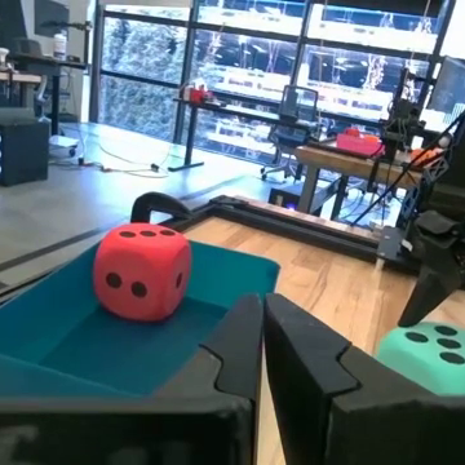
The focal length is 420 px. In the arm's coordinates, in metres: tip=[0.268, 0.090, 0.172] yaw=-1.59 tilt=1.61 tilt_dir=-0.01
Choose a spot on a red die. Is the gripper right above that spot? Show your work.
Red die: pixel (142, 256)
Spot straight below the gripper: below the picture
Offset right in the picture ~ -0.076 m
Offset up in the picture ~ 0.273 m
Picture right, in the arm's axes = (cos(yaw), sin(yaw)) = (cos(-1.59), sin(-1.59)) = (-0.019, -1.000)
Picture up, in the arm's axes = (-sin(yaw), cos(yaw)) = (1.000, -0.019)
Move = offset right * picture right + offset up * picture up = -0.076 * (-0.019, -1.000) + 0.273 * (1.000, -0.019) = (0.274, 0.071) m
New position = tip + move = (0.268, 0.090) + (0.274, 0.071) = (0.542, 0.161) m
Distance to move = sqrt(0.274**2 + 0.071**2) = 0.283 m
Lined up (within 0.02 m)? 0.283 >= 0.02, so no
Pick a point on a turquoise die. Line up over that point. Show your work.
Turquoise die: pixel (435, 353)
Spot straight below the gripper: below the picture
Offset right in the picture ~ 0.161 m
Offset up in the picture ~ 0.169 m
Picture right, in the arm's axes = (cos(yaw), sin(yaw)) = (cos(-1.59), sin(-1.59)) = (-0.019, -1.000)
Picture up, in the arm's axes = (-sin(yaw), cos(yaw)) = (1.000, -0.019)
Move = offset right * picture right + offset up * picture up = 0.161 * (-0.019, -1.000) + 0.169 * (1.000, -0.019) = (0.166, -0.164) m
New position = tip + move = (0.268, 0.090) + (0.166, -0.164) = (0.434, -0.074) m
Distance to move = sqrt(0.166**2 + (-0.164)**2) = 0.233 m
Lined up before the move (within 0.02 m)? 0.233 >= 0.02, so no
